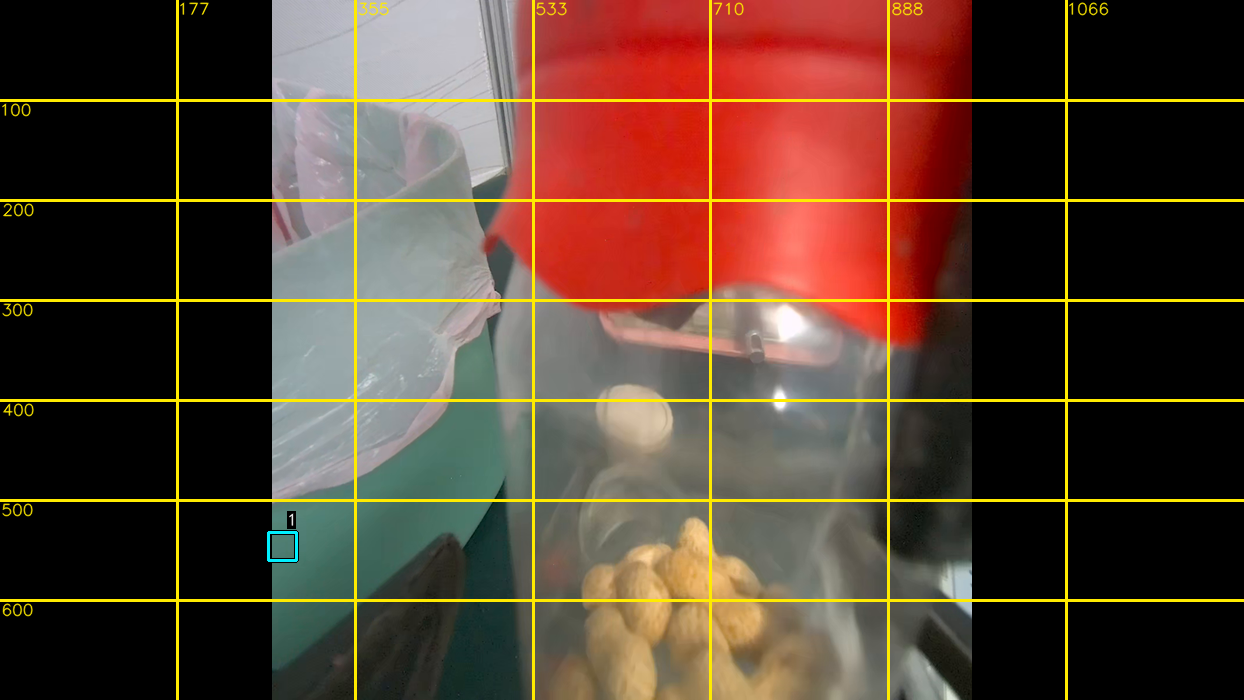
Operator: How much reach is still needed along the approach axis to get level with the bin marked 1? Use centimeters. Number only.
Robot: 4.1
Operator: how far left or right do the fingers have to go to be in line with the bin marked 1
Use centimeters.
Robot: left 14.6
